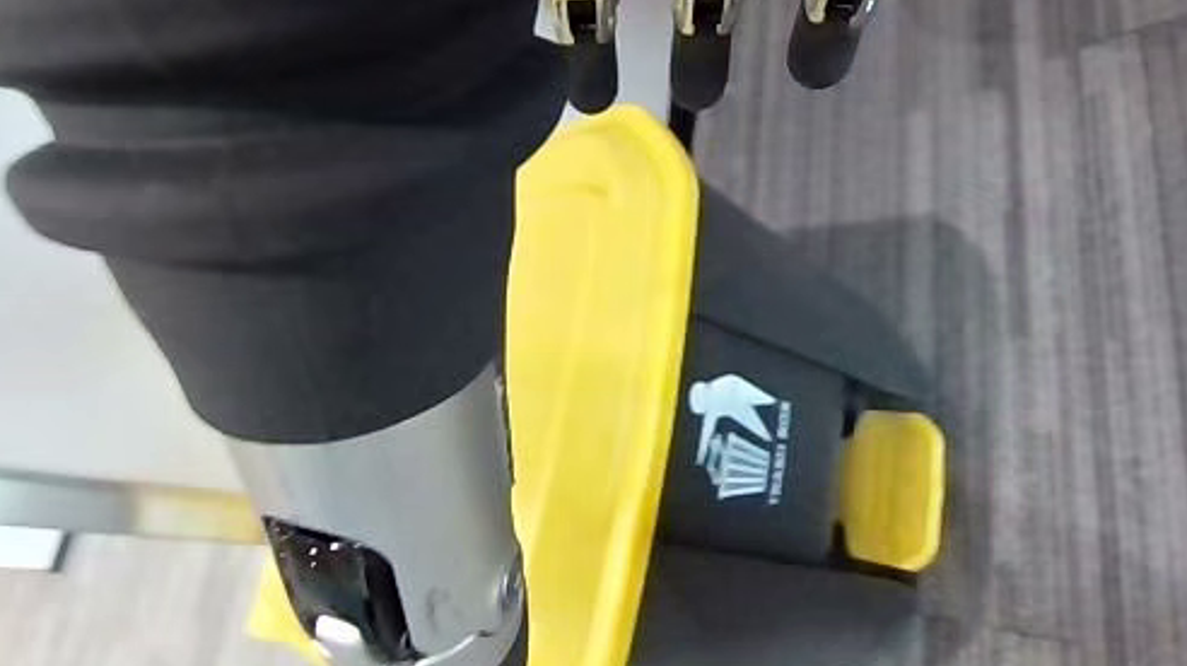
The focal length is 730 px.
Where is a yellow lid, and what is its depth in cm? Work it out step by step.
Position in the image: (893, 459)
Edge pixels: (888, 564), (898, 413)
Span in the image = √((898 − 888)² + (564 − 413)²) = 151 px
Real span ≈ 12.0 cm
Distance = focal length × real span / span in the image = 730 × 12.0 / 151 = 58.0 cm
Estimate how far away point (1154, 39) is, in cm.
60.8
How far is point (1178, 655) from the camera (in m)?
0.475
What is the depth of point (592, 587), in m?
0.315
